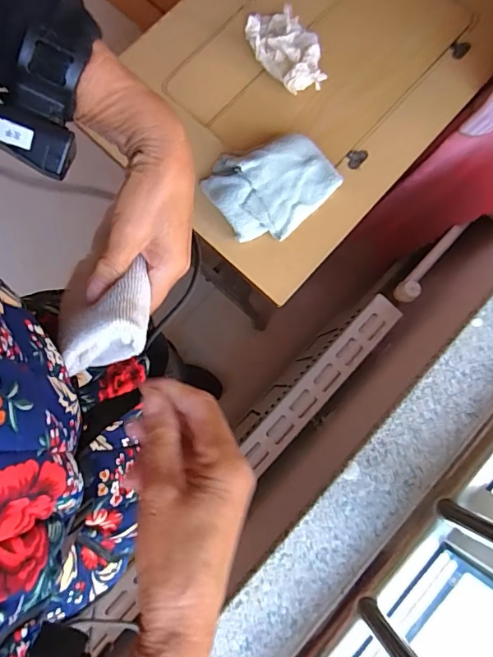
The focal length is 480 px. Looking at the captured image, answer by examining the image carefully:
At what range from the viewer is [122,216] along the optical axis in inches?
11.62

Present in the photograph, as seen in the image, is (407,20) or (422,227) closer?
(407,20)

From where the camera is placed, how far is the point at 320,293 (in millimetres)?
1352

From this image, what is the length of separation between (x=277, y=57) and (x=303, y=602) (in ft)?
2.40

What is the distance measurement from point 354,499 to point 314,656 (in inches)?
7.78

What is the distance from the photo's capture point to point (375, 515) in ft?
2.12

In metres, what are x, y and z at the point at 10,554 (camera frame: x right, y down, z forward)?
(-0.106, 0.099, 0.213)

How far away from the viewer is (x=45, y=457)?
22.5 centimetres

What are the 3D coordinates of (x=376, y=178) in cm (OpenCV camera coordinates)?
(18.2, -21.9, 67.8)

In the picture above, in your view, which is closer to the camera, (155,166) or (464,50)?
(155,166)

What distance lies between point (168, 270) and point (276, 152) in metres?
0.37

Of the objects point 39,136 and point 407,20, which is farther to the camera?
point 407,20

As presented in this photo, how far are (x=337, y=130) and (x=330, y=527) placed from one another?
0.55 m

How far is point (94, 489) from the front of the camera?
362 mm

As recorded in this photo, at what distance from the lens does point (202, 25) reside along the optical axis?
0.66m

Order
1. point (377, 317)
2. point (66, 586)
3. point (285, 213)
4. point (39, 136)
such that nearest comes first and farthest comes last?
point (39, 136) < point (66, 586) < point (285, 213) < point (377, 317)

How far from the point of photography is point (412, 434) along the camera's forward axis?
2.175ft

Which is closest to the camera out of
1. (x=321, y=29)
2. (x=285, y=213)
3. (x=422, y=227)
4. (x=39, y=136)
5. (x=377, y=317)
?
(x=39, y=136)

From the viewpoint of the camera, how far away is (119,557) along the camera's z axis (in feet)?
1.32

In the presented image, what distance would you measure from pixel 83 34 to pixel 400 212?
1043mm

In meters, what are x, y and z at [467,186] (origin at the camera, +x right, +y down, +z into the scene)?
(0.412, -0.276, 0.917)

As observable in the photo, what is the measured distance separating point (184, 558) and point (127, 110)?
0.26 metres

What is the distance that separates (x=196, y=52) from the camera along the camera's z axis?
26.01 inches
